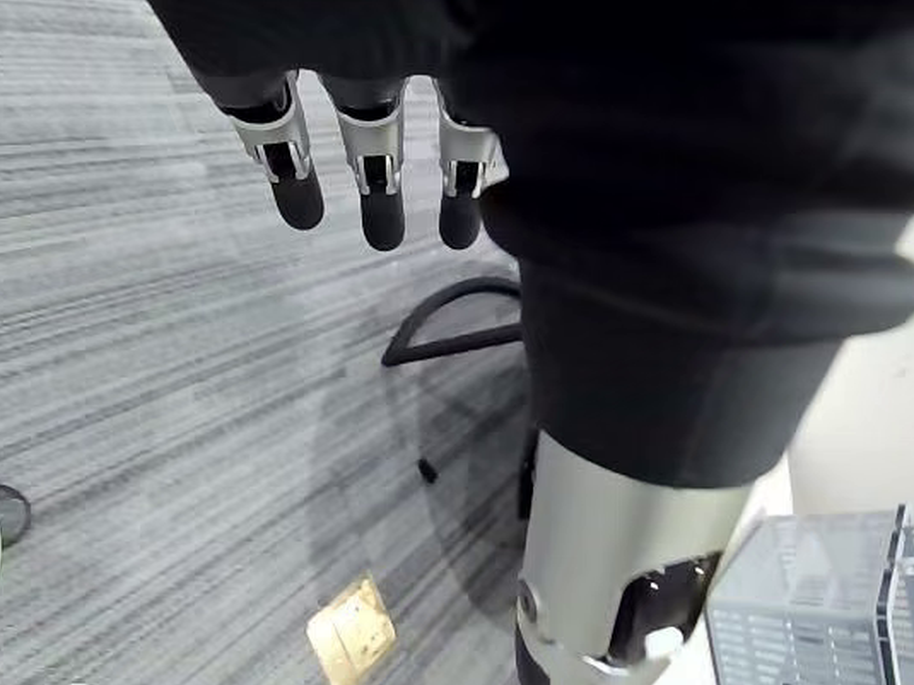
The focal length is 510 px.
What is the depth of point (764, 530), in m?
0.861
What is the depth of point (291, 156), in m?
0.156
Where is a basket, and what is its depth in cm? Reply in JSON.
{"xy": [808, 614], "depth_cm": 59.1}
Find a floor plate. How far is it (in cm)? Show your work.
Location: (349, 634)
Opposite edges: (315, 655), (388, 618)
Span in pixels = √((388 − 315)² + (655 − 618)²) = 82 px
Actual span ≈ 11.0 cm
Distance = focal length × actual span ÷ span in pixels = 510 × 11.0 ÷ 82 = 68.4 cm
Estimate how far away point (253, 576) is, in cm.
64.1
